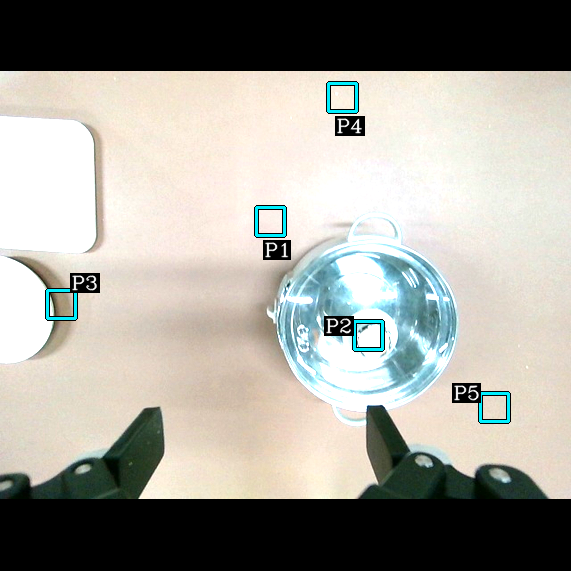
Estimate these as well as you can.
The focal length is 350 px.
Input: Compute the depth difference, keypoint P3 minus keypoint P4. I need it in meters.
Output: 0.088
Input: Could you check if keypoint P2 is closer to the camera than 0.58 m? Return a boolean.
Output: true
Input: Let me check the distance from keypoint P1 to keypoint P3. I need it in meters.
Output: 0.422
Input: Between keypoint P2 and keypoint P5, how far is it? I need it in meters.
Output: 0.373
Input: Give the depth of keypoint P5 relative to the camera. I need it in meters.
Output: 0.618
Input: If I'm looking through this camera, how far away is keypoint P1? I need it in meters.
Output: 0.589
